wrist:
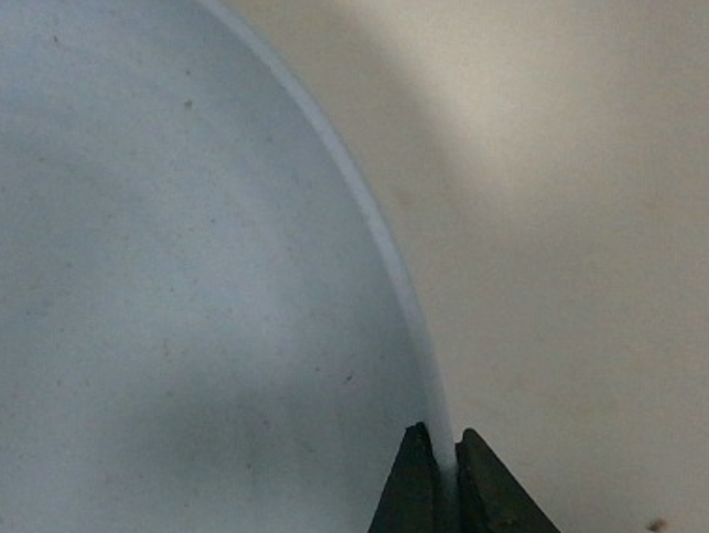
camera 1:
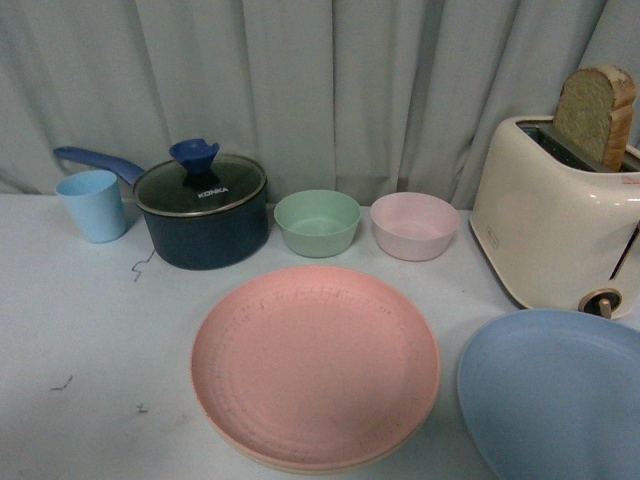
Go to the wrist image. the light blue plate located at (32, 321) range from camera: 5 in
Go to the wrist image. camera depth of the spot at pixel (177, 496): 5 in
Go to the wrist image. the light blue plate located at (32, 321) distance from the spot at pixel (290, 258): 2 in
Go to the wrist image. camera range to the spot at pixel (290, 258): 5 in
